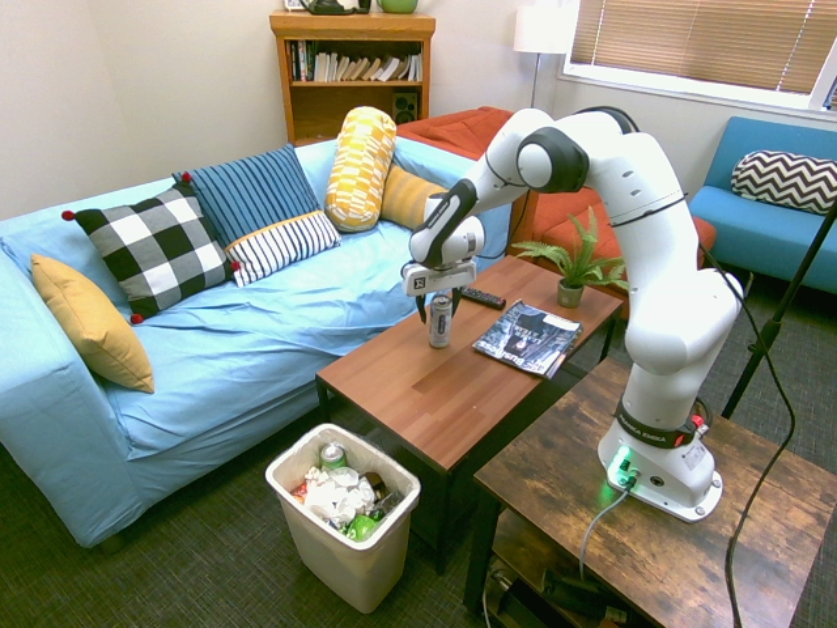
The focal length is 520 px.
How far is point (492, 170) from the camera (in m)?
0.955
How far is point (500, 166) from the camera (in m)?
0.942
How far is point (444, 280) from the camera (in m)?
1.325
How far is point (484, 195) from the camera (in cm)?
98.3
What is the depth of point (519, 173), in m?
0.931
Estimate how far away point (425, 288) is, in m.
1.314
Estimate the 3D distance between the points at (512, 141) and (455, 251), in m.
0.298
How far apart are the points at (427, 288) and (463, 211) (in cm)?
34.3
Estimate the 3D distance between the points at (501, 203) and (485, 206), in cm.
3.1
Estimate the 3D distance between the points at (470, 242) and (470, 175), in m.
0.190
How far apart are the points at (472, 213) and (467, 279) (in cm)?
35.3
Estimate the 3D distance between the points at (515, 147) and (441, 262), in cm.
31.5
